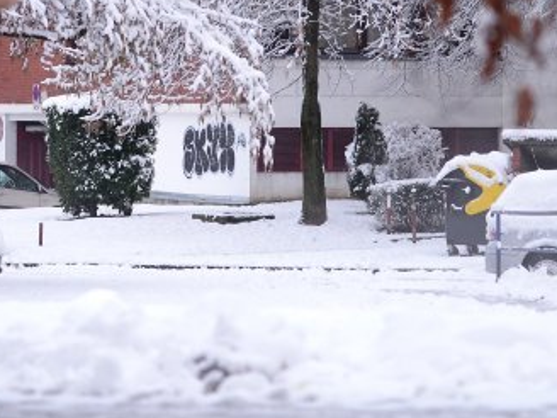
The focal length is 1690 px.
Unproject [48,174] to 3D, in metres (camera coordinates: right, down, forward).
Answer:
(-6.84, -1.03, 49.96)

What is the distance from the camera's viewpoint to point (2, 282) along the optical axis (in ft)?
71.6

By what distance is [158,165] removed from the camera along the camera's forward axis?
43.7 meters

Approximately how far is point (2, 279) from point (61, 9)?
5.33 meters

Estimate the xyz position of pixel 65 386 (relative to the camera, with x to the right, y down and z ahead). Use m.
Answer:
(-0.80, 0.67, 6.34)

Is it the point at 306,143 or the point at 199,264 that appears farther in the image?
the point at 306,143

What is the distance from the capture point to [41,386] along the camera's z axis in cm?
635

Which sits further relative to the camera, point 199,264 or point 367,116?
point 367,116

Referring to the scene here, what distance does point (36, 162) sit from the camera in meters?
50.3

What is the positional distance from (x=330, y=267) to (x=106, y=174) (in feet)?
36.1

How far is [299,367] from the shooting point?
21.3ft

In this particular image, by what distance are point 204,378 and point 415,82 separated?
3458 cm

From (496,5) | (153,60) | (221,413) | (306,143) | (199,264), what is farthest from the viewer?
(306,143)

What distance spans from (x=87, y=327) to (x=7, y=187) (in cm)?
3348

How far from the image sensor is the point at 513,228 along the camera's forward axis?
21.8 metres

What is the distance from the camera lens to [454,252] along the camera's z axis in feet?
92.5

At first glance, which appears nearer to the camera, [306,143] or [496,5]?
[496,5]

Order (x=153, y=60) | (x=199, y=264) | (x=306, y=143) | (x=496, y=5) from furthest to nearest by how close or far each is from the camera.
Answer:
(x=306, y=143) > (x=199, y=264) > (x=153, y=60) > (x=496, y=5)

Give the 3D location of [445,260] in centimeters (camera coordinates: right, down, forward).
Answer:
(262, 81, 2662)

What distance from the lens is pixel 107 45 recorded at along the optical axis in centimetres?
1852

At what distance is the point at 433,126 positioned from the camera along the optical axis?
136 ft

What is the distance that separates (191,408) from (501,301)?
12.0 meters

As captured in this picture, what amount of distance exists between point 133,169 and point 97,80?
16.4 meters
